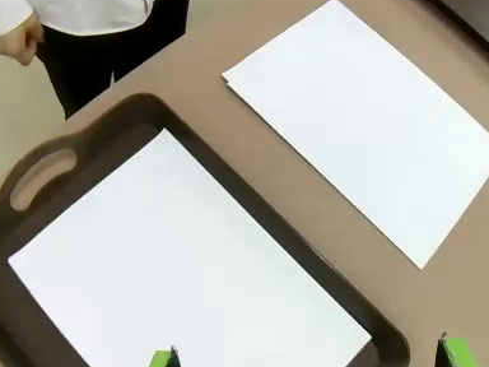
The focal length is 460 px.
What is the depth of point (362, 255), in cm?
47.4
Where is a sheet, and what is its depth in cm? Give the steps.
Location: (364, 122)
Opposite edges: (280, 34), (464, 211)
Span in pixels = sqrt((464 - 280)**2 + (211 - 34)**2) = 255 px
Actual span ~ 31.0 cm
Distance from the camera = focal length * actual span / span in pixels = 460 * 31.0 / 255 = 55.9 cm
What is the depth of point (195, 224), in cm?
44.2
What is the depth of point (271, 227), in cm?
44.7
